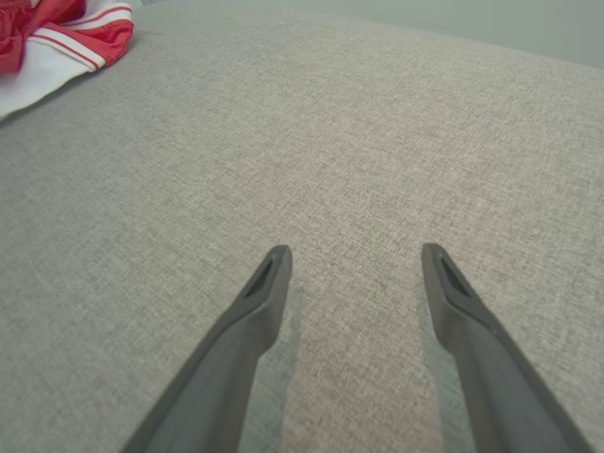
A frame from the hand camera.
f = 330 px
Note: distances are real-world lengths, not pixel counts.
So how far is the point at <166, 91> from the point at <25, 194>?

10.8 cm

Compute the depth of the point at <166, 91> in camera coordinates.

24.3 cm

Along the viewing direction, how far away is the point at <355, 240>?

13.2 cm

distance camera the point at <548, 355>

9.2 cm

